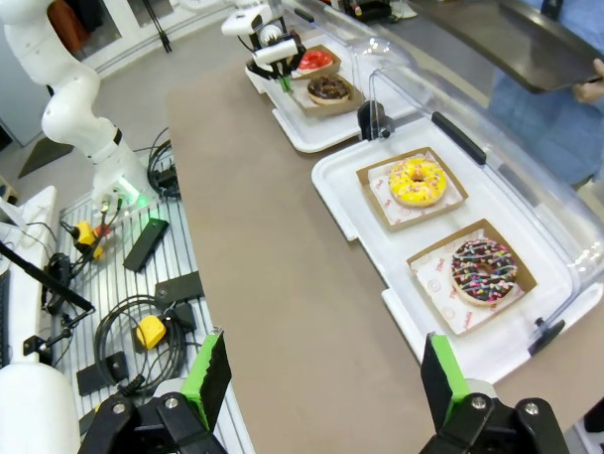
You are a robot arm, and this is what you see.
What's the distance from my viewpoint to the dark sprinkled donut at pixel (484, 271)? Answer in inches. Roughly 16.8 inches from the viewpoint.
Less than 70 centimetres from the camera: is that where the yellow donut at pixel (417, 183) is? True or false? True
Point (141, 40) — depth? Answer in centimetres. Close to 339.3 centimetres.
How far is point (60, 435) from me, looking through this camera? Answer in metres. Depth: 0.272 metres.
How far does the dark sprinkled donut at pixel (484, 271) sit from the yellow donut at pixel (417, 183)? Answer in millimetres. That's roughly 187 millimetres.
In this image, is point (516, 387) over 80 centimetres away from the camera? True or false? False
